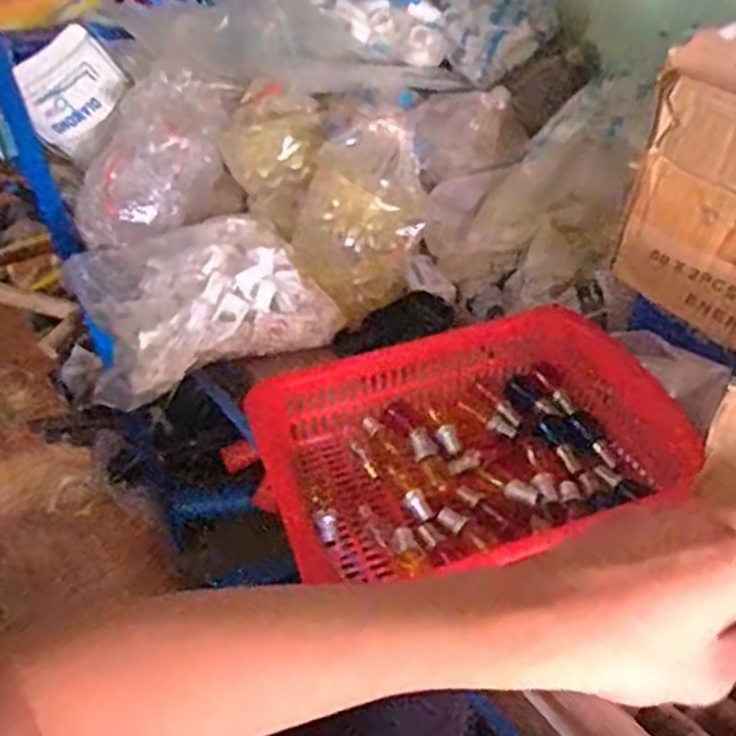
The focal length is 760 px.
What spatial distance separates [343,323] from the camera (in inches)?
26.84

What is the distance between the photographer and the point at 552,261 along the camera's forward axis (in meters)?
0.650

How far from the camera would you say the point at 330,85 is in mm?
729

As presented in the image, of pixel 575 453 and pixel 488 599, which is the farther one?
pixel 575 453

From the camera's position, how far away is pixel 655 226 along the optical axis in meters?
0.500

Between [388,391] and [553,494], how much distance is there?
5.85 inches

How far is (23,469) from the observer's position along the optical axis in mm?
1609

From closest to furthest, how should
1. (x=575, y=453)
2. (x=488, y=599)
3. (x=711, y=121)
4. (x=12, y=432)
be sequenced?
(x=488, y=599)
(x=711, y=121)
(x=575, y=453)
(x=12, y=432)

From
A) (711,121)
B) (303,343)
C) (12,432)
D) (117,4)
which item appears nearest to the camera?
(711,121)

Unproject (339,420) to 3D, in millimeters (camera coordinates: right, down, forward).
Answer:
(-22, 41, 593)

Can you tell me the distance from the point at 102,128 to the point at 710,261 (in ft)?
2.200

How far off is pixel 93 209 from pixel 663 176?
0.555 metres

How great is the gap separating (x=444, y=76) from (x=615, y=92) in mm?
190

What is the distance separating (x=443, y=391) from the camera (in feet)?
2.006

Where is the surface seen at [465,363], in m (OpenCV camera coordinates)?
(0.079, -0.004, 0.614)

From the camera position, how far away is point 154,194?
755mm

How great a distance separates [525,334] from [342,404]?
0.163 meters

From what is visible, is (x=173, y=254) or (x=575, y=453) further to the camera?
(x=173, y=254)

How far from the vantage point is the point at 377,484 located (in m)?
0.553

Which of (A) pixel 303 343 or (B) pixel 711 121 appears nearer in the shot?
(B) pixel 711 121

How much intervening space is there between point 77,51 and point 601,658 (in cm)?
74.7

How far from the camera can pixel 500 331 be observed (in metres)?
0.617

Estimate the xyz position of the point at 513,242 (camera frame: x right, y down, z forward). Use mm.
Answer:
(131, -113, 680)
